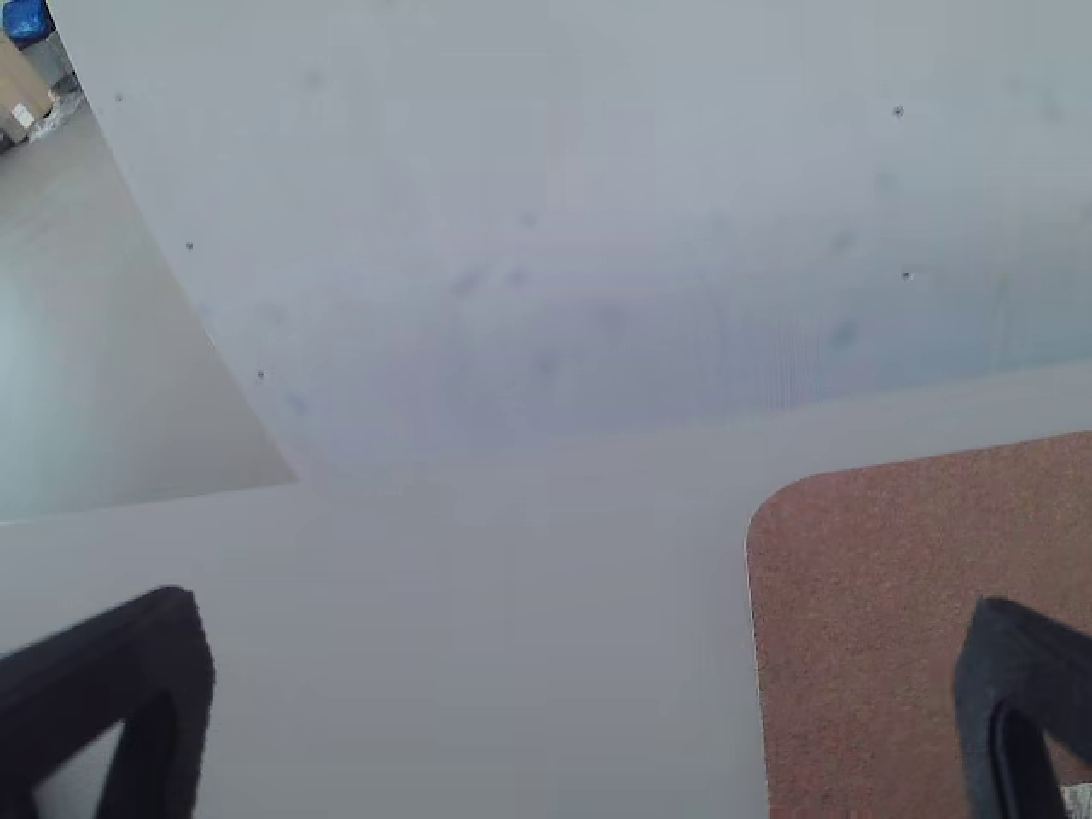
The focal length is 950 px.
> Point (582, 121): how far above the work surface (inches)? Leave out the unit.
1.6
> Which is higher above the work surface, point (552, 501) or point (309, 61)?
point (309, 61)
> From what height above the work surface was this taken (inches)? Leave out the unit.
12.6
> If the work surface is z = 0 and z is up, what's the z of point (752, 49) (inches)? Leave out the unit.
3.0
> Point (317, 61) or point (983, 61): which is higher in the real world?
point (317, 61)
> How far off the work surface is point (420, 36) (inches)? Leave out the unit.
5.3
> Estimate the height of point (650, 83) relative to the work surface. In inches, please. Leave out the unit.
2.4
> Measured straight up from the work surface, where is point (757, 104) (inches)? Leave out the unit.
1.2
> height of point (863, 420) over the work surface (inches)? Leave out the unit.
0.0
